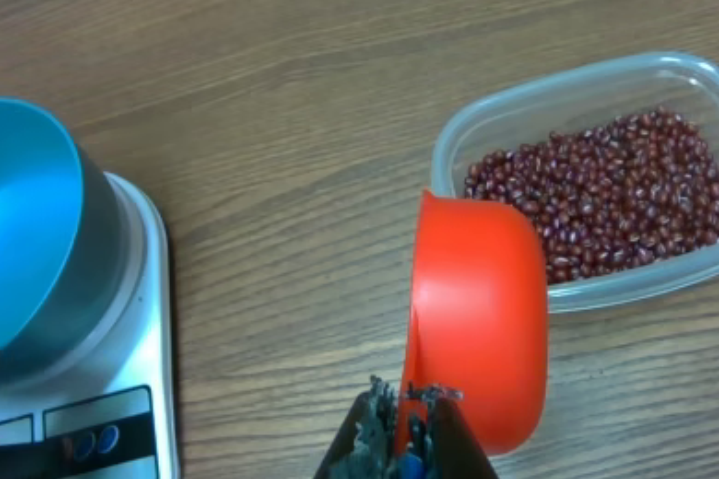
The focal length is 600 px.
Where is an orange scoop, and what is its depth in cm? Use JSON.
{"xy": [478, 268], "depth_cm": 11.9}
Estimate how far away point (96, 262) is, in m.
0.31
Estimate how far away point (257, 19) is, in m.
0.47
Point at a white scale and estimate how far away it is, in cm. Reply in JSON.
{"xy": [98, 400], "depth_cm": 34.0}
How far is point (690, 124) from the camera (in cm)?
32.3
